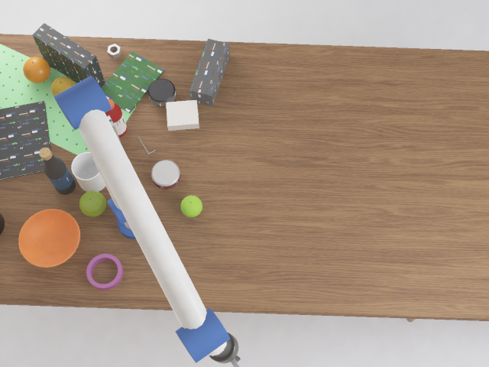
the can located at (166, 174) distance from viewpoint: 192 cm
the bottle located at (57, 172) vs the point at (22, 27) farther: the point at (22, 27)
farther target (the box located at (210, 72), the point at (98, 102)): the box located at (210, 72)
